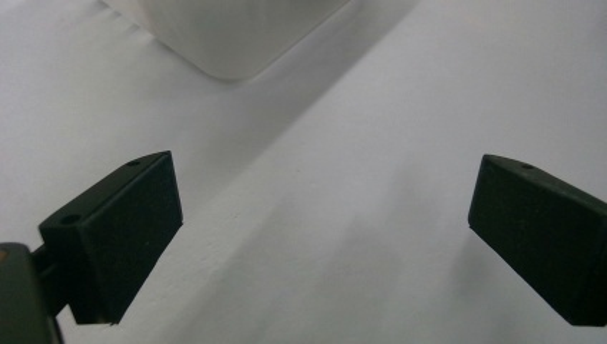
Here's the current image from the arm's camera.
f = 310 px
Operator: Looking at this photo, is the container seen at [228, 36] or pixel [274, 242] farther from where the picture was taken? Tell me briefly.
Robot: The container seen at [228, 36].
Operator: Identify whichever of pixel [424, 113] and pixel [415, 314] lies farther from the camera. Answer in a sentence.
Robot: I think pixel [424, 113].
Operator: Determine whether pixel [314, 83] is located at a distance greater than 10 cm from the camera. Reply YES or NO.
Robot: YES
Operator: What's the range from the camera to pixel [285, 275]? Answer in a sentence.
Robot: Pixel [285, 275] sits about 12.1 cm away.
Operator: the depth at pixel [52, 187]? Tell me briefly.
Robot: Roughly 15.1 cm.
